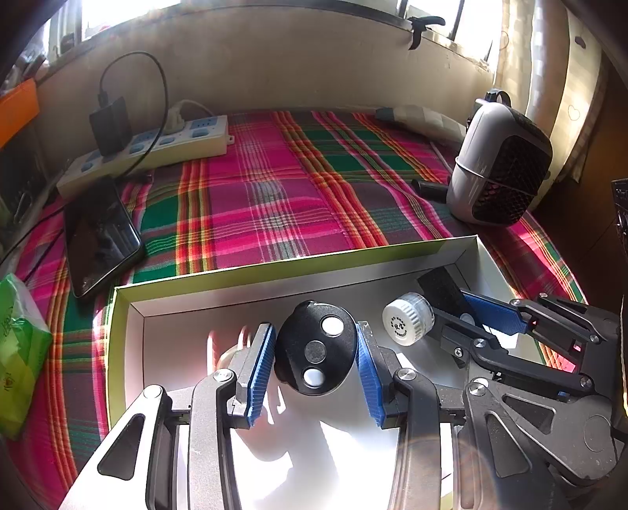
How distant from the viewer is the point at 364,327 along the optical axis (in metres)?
0.111

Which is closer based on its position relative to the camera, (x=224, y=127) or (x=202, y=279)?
(x=202, y=279)

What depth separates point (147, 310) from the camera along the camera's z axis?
11.8cm

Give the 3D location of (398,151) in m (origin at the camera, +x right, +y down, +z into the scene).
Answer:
(0.118, -0.162, 0.297)

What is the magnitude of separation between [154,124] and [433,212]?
16.42 inches

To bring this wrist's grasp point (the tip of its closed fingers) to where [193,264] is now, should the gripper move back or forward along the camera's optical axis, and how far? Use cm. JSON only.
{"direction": "forward", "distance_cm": 2.0}

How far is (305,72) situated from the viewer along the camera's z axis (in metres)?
0.301

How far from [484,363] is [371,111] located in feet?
1.460

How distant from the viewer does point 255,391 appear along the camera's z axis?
7.5cm

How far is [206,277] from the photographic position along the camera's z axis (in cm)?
11.1

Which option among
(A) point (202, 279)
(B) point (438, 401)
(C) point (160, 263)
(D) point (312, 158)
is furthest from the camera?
(D) point (312, 158)

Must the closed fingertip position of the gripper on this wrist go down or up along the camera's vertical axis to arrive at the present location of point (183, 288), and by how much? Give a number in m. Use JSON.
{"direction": "up", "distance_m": 0.023}

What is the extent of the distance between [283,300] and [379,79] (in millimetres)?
432

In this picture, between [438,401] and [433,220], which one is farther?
[433,220]

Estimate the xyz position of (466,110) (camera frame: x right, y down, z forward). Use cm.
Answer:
(36.6, -37.7, 40.3)

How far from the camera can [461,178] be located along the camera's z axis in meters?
0.184

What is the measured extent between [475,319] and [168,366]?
0.188m

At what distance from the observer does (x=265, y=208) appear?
0.190m

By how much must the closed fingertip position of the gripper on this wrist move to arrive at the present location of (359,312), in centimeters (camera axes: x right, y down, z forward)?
(2.8, -0.7, 1.4)

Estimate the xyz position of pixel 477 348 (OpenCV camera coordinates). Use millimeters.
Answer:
(77, 38, 90)

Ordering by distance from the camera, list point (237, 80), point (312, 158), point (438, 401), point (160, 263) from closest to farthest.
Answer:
point (438, 401), point (160, 263), point (312, 158), point (237, 80)

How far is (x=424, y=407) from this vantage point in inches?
2.35

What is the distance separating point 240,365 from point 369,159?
264mm

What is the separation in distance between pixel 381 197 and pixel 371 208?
21mm

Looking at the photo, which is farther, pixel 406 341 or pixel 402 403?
pixel 406 341

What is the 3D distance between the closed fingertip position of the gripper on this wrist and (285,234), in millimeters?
77

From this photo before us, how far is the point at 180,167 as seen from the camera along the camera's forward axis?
21.8cm
